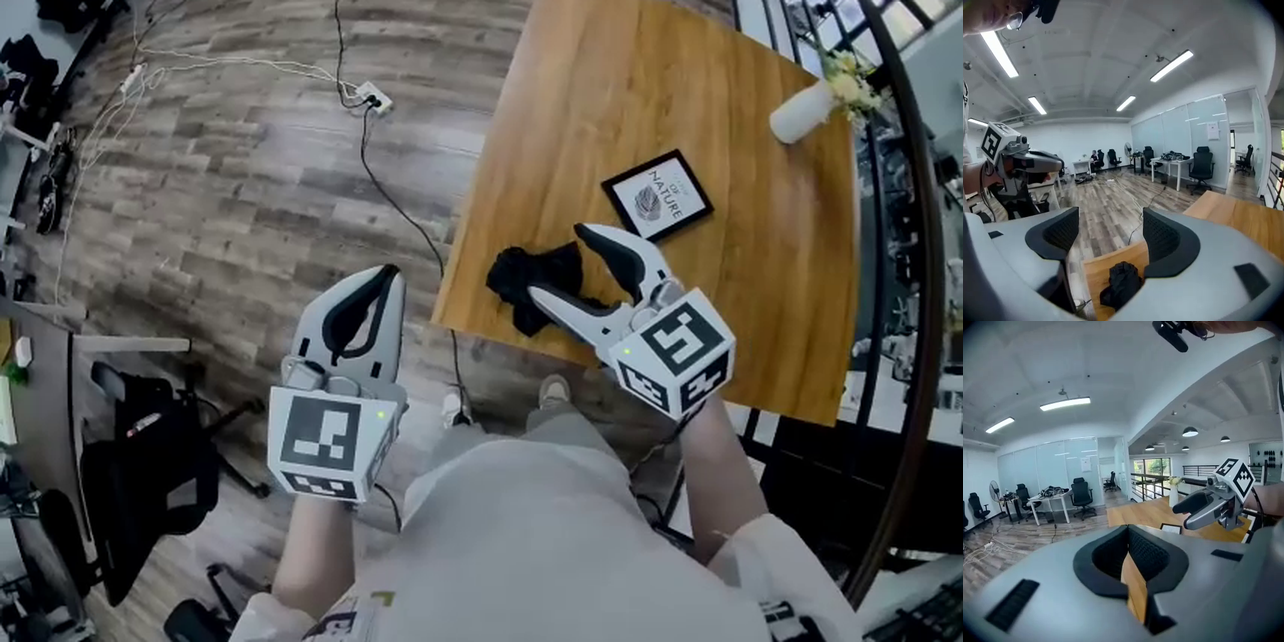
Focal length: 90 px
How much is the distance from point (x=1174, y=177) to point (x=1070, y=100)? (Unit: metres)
~5.35 metres
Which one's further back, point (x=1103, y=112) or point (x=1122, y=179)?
Point (x=1103, y=112) is the farther one.
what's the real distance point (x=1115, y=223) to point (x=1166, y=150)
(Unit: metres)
Roughly 3.20 metres in a straight line.
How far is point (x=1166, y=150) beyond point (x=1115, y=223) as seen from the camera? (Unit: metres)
2.25 metres more distance.
